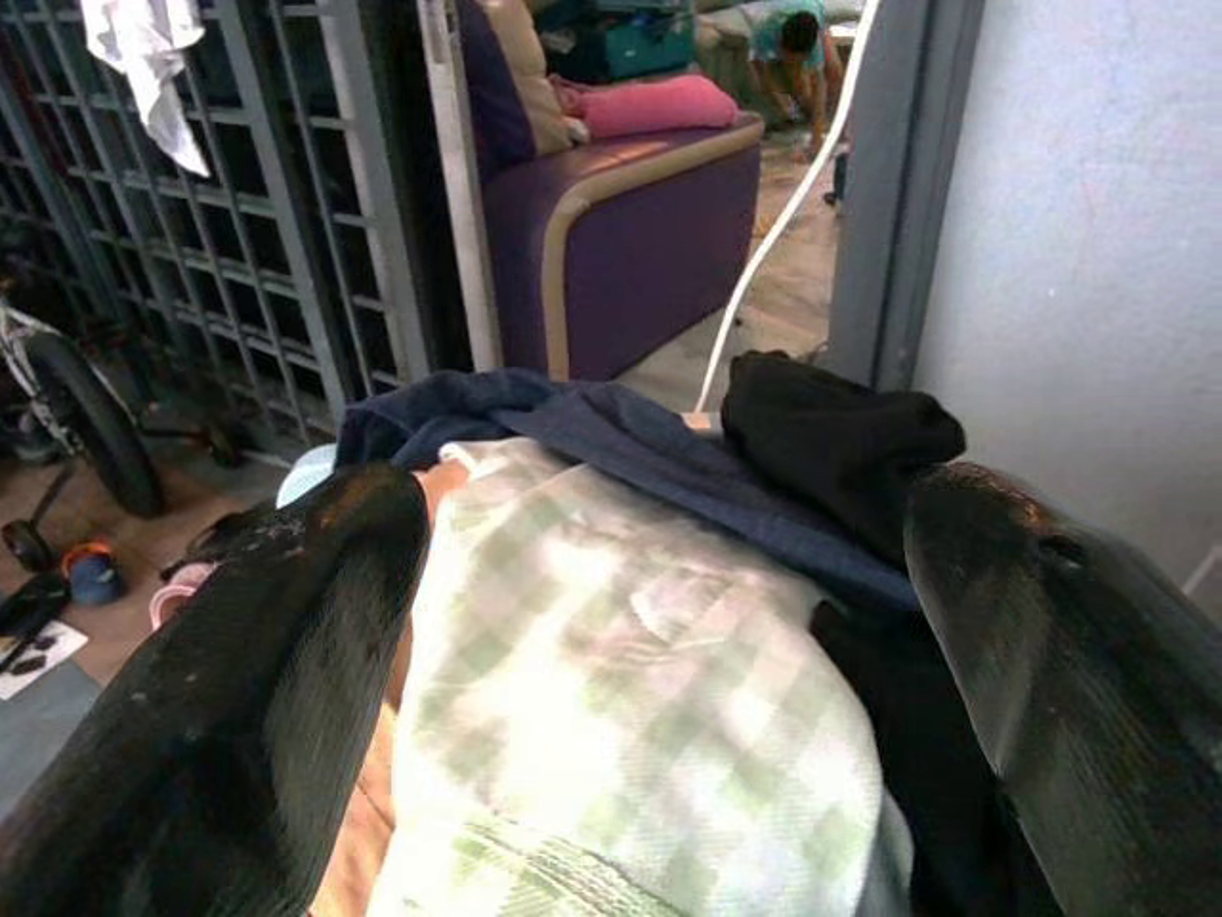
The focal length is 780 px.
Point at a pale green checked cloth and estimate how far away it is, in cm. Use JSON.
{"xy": [634, 736], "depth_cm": 19.4}
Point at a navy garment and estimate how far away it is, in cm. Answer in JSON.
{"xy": [600, 425], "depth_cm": 31.7}
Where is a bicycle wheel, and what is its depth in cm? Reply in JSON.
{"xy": [86, 409], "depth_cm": 121.4}
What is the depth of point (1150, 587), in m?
0.068
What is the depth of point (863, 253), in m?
0.688
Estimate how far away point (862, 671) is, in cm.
22.2
